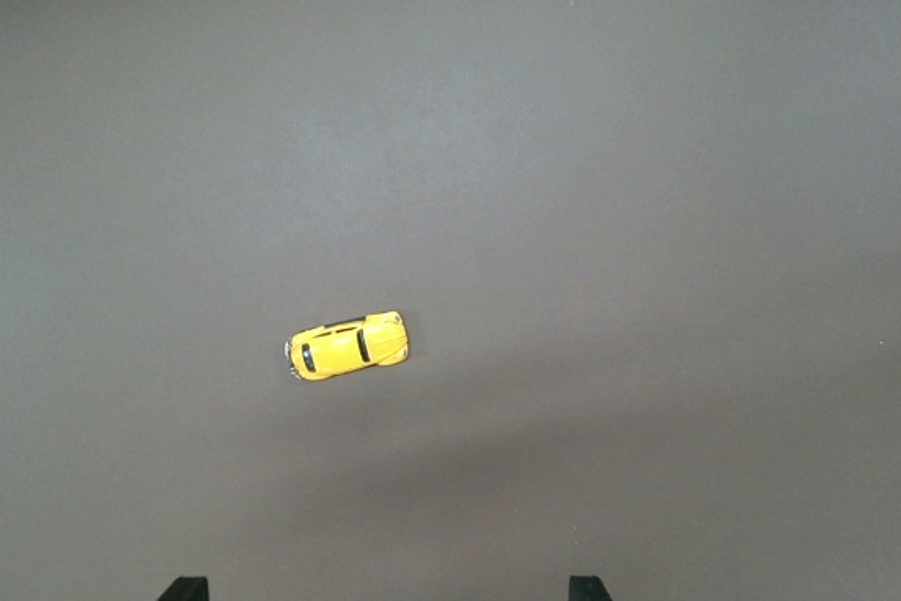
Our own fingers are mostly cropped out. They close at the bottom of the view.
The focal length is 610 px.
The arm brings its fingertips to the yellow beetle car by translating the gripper 85 mm to the left, 32 mm up and 375 mm forward.
